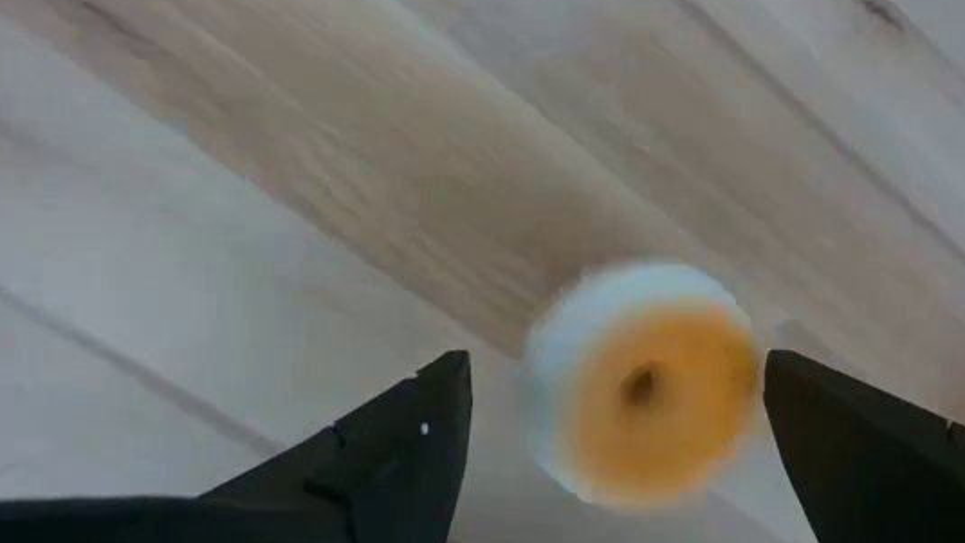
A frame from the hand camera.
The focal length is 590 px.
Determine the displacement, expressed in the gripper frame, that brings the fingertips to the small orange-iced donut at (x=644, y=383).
Right: 0.005 meters, down: 0.005 meters, forward: 0.004 meters.
